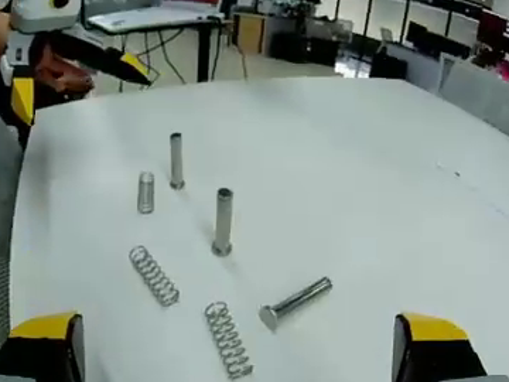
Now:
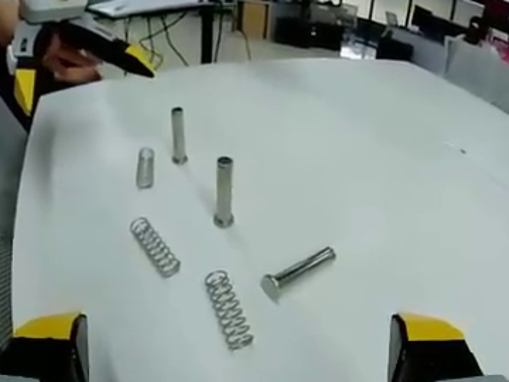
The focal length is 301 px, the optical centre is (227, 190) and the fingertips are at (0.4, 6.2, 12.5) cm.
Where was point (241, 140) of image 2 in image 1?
[238, 165]
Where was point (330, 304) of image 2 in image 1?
[326, 333]
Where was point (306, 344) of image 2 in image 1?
[303, 373]
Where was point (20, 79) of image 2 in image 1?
[18, 88]
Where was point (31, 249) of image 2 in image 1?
[30, 272]
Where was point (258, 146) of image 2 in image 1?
[255, 171]
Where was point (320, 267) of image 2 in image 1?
[318, 297]
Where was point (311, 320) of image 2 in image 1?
[309, 350]
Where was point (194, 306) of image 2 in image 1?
[193, 336]
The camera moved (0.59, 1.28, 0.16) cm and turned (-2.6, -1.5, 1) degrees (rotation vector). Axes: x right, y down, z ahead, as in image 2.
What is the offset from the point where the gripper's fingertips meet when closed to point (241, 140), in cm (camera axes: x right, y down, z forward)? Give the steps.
In image 1: (238, 165)
Lens distortion: small
Corrected for the turn = (238, 165) rotated by (2.6, 1.5, -1) degrees = (245, 151)
Shift in y = 151 - 140 = 11 px
Pixels from centre = 151 - 190 = -39 px
Depth = (focal length * move down - pixels from centre * move ahead) / shift = (301 * 1.28 - (-39) * 0.16) / 11 = (385.28 - (-6.24)) / 11 = 391.52 / 11 = 35.6 cm
Right of the camera = (x - centre x) * depth / focal length = (241 - 227) * 35.6 / 301 = 1.7 cm
Down from the camera = (y - centre y) * depth / focal length = (140 - 190) * 35.6 / 301 = -5.9 cm
Offset = (right, down, depth) - fingertips = (1.7, -5.9, 35.6) - (0.4, 6.2, 12.5) = (1.3, -12.1, 23.1) cm
Is that point where the fingertips would close? no
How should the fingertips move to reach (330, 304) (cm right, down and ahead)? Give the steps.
In image 1: (326, 333)
Lens distortion: too large to triangulate
Estimated depth ≈ 18.3 cm
Right of the camera ≈ 6.8 cm
Down from the camera ≈ 7.7 cm
Offset = (right, down, depth) - fingertips = (6.8, 7.7, 18.3) - (0.4, 6.2, 12.5) = (6.4, 1.5, 5.8) cm
Is that point where the fingertips would close? no
